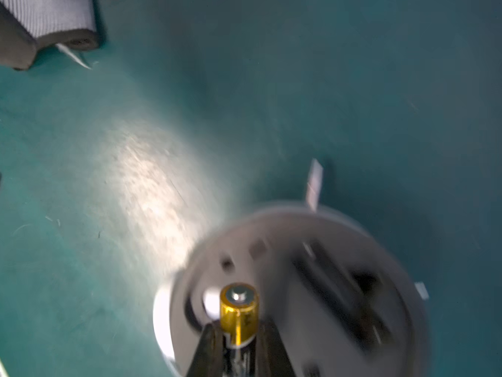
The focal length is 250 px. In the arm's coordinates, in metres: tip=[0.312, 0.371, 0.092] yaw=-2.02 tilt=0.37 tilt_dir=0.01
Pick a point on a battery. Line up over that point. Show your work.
Battery: pixel (238, 294)
Going straight down, the gripper lands at: (231, 341)
Offset right in the picture ≈ 0.004 m
Offset up in the picture ≈ 0.023 m
Picture right, in the arm's axes = (cos(yaw), sin(yaw)) = (cos(-2.02), sin(-2.02)) = (-0.434, -0.901)
Picture up, in the arm's axes = (-sin(yaw), cos(yaw)) = (0.901, -0.434)
Move = offset right × picture right + offset up × picture up = 0.004 × (-0.434, -0.901) + 0.023 × (0.901, -0.434) = (0.019, -0.014) m
New position = tip + move = (0.312, 0.371) + (0.019, -0.014) = (0.331, 0.357) m
Length of the move = √(0.019² + (-0.014)²) = 0.024 m
Lined up already (within 0.02 m)? 0.024 ≥ 0.02, so no
